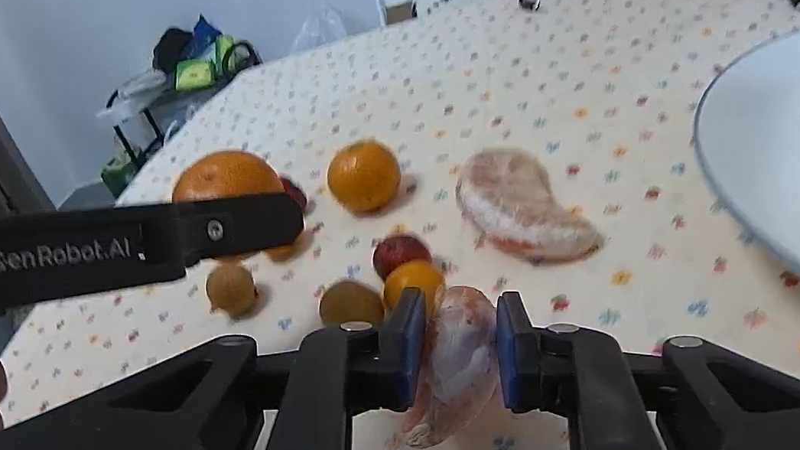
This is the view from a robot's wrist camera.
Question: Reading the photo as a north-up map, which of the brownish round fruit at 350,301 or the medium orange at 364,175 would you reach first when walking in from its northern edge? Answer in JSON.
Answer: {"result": "the medium orange"}

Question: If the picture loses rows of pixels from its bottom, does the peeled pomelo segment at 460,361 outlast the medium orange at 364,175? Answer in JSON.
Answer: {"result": "no"}

